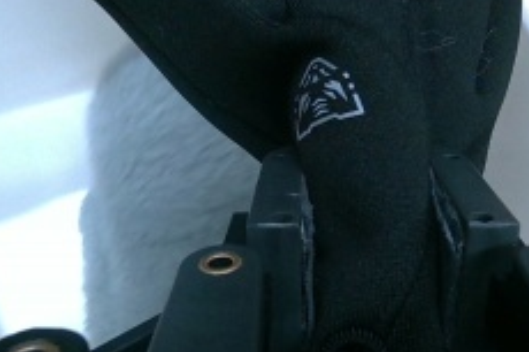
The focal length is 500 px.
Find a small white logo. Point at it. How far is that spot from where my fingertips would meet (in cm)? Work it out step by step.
Where the fingertips would meet: pixel (374, 224), depth ≈ 11.2 cm
Small white logo: pixel (327, 97), depth ≈ 9.9 cm
Forward = object depth - fingertip depth = 9.9 - 11.2 = -1.3 cm
Right of the fingertips ≈ -1.0 cm
Down from the fingertips ≈ -2.6 cm
Straight-line distance = sqrt(forward^2 + right^2 + down^2) = sqrt((-1.3)^2 + (-1.0)^2 + (-2.6)^2) = 3.1 cm
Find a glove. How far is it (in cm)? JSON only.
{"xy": [327, 28], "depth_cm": 10.3}
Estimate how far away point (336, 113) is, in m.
0.10
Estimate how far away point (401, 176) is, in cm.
9.3
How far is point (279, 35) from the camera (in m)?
0.10
